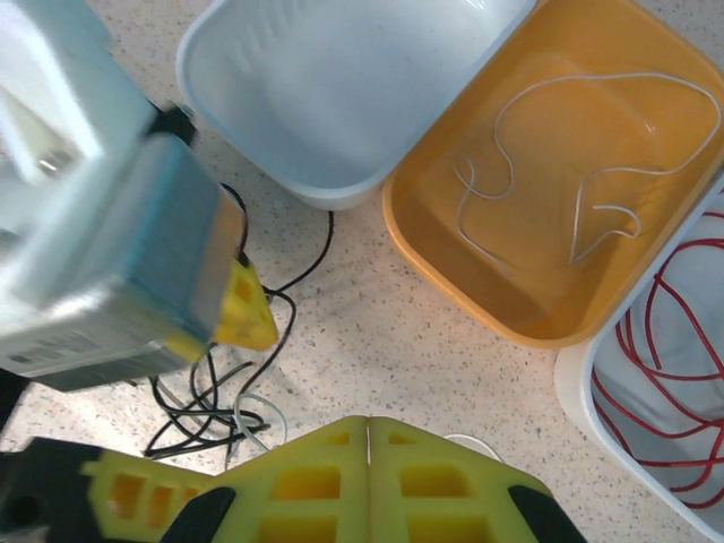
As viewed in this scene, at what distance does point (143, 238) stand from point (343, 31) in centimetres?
34.7

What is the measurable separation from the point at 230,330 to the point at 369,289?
0.515 feet

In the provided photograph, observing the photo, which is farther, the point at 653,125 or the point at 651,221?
the point at 653,125

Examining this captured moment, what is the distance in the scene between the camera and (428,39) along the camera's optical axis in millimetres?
358

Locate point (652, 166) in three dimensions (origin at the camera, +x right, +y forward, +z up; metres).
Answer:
(0.226, 0.343, 0.085)

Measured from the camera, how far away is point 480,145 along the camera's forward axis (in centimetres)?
34.6

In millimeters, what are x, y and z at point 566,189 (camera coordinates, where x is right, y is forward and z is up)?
(158, 344, 68)

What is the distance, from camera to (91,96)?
0.076 m

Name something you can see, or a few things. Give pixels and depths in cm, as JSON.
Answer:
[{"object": "orange bin", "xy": [453, 260], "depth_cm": 33.0}, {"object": "empty white bin", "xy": [339, 79], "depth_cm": 34.9}]

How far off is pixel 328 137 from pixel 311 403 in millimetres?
199

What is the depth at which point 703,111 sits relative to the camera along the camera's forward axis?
0.312 m

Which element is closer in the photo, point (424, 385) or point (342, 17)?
point (424, 385)

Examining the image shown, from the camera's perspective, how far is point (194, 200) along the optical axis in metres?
0.084

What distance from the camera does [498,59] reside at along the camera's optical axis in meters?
0.300

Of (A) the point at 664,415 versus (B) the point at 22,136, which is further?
(A) the point at 664,415

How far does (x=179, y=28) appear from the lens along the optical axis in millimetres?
353

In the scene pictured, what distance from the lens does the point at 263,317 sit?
0.186 m

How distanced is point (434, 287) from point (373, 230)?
0.063 m
